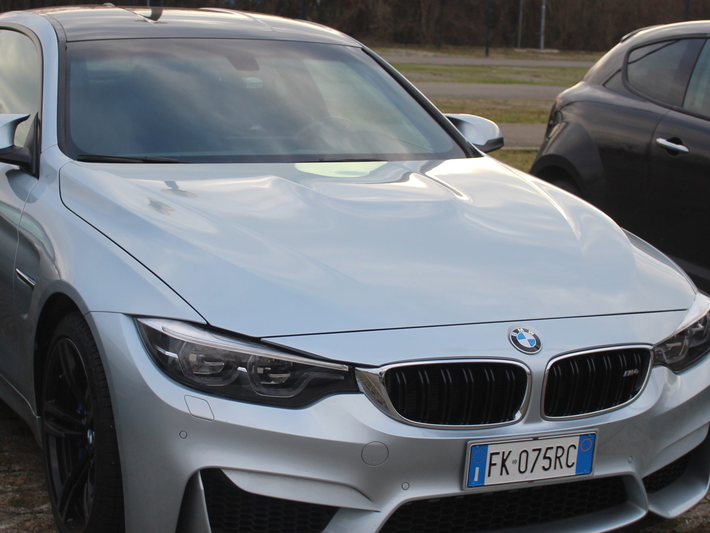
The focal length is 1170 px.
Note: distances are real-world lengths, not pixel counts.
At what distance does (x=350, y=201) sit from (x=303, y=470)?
1081mm

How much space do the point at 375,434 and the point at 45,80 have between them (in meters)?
2.11

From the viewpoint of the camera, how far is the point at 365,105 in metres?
4.69

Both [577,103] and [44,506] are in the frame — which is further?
[577,103]

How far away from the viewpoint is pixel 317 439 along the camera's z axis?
114 inches

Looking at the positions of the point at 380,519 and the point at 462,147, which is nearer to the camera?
the point at 380,519

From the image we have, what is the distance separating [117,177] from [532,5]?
5409cm

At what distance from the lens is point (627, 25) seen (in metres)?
54.6

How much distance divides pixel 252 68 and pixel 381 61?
28.6 inches

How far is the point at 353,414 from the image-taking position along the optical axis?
9.52 feet

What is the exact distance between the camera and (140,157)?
401cm

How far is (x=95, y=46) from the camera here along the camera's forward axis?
4.46 metres

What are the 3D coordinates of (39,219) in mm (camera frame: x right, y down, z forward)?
(-1006, -151, 3718)

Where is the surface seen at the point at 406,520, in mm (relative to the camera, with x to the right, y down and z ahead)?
(133, 659, 3042)

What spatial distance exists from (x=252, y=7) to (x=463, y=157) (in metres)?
45.7

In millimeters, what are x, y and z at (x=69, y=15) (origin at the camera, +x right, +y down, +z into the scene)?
(-1175, -1031, 4800)

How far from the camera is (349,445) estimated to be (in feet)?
9.48

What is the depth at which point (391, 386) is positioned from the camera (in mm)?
2943

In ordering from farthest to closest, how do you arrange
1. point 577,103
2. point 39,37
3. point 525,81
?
point 525,81 → point 577,103 → point 39,37

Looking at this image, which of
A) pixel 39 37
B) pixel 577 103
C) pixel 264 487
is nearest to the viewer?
pixel 264 487

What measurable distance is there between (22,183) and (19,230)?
228 mm

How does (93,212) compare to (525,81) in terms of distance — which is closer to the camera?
(93,212)

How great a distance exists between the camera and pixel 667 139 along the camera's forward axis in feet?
20.6
